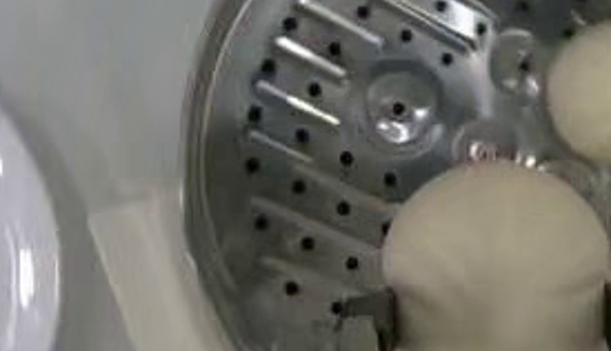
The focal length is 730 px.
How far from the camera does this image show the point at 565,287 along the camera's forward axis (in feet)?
0.681

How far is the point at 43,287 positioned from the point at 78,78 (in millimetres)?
129

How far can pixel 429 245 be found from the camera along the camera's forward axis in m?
0.219

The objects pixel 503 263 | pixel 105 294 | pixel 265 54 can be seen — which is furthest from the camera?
pixel 105 294

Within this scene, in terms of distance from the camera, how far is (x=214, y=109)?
361mm

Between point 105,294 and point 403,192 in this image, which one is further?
point 105,294

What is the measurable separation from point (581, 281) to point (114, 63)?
0.368 meters

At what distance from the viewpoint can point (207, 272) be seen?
299mm

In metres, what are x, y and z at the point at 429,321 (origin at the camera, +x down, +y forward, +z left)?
(0.043, 0.216, -0.037)

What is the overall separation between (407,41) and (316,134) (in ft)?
0.216

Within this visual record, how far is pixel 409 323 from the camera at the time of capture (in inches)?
8.66

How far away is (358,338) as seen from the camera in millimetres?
184

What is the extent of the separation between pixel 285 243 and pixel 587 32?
191 millimetres

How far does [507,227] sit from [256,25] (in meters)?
0.190

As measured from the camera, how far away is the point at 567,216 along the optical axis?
21.4 cm

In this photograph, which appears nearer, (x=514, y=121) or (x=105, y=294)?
(x=514, y=121)

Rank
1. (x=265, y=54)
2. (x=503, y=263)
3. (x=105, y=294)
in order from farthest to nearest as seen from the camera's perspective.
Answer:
(x=105, y=294)
(x=265, y=54)
(x=503, y=263)

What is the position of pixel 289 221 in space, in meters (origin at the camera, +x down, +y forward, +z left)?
(0.022, 0.372, 0.006)

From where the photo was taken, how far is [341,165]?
14.62 inches

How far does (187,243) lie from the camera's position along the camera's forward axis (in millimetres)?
301

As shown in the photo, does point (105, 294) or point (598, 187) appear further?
point (105, 294)

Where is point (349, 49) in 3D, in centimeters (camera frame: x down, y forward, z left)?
(-6.2, 36.7, -2.3)

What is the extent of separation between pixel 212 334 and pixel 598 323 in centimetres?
16.0
